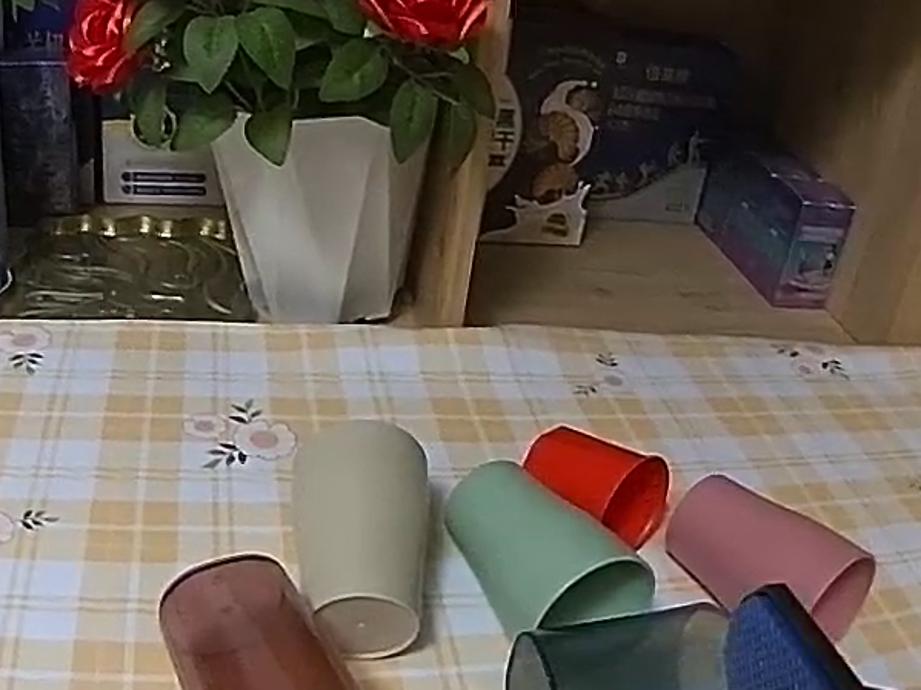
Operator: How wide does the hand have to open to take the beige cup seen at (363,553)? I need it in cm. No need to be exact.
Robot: Approximately 7 cm.
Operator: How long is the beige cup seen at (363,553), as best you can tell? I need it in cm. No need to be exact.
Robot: Approximately 12 cm.
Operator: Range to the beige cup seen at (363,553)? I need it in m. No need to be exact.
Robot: Approximately 0.43 m.
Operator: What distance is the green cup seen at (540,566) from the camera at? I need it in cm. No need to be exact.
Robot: Approximately 42 cm.
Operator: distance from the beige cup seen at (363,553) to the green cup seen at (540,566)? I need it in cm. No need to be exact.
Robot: Approximately 8 cm.
